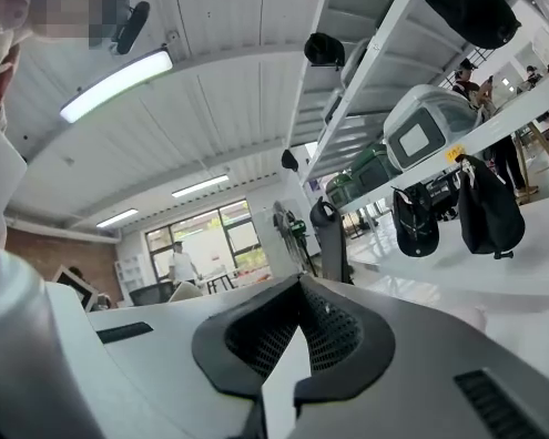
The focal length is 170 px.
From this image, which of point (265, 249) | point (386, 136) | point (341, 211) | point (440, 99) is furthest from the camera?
point (265, 249)

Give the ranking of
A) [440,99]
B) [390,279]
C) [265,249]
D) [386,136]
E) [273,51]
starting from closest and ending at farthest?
[440,99]
[386,136]
[390,279]
[273,51]
[265,249]

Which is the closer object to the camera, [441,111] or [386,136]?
[441,111]

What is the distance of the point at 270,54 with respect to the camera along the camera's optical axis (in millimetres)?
1362

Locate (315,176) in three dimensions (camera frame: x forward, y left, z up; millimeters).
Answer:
(1687, -433, 451)

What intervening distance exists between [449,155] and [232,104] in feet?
9.286

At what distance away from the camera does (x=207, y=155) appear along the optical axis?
10.929ft

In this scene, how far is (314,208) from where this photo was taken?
121.9 cm

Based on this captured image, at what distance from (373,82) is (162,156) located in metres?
3.516

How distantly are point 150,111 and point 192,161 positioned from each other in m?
1.506

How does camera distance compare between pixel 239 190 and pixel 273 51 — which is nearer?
pixel 273 51

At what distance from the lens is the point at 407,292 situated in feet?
1.774

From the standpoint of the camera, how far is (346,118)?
754 mm

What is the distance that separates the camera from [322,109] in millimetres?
1307

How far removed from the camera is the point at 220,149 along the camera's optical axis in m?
3.279

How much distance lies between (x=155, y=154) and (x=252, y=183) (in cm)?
307.3

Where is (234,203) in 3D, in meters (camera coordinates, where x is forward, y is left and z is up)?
(5.237, 1.265, 0.490)

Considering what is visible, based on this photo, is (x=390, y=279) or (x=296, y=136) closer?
(x=390, y=279)

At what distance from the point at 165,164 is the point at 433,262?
4.069m

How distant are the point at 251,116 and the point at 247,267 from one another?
12.655 ft

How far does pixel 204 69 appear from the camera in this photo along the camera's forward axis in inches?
52.56

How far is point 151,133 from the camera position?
218.9cm

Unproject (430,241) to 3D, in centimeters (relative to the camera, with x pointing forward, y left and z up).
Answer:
(43.7, -53.5, -9.6)
